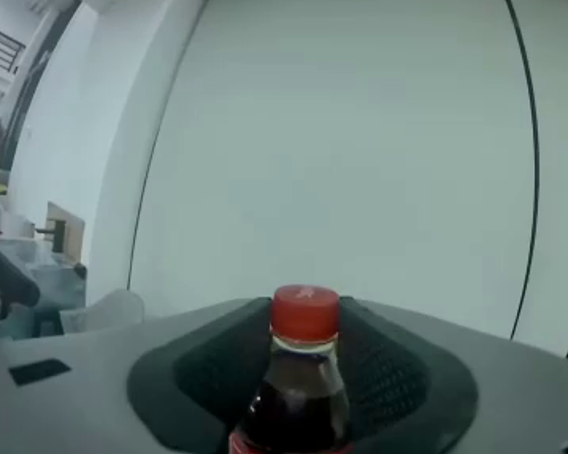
Between the spot at (305, 340) and the spot at (498, 24), what's closest to the camera?
Answer:
The spot at (305, 340)
Please compare the spot at (408, 280) and the spot at (303, 169) and say which is nearer to the camera.
Answer:
The spot at (408, 280)
In the actual world, the spot at (124, 262) is how far from the spot at (170, 173)?
Answer:
540 mm
how far away is the spot at (170, 173) from the camera in this shot
Answer:
1109 mm
the spot at (124, 262) further than 2900 mm from cam
(yes/no)
Answer:
No
Any idea how far the spot at (305, 340) is from the spot at (408, 280)?
Answer:
757 mm
what is distance of the spot at (343, 227) to the camera
Answer:
816 mm
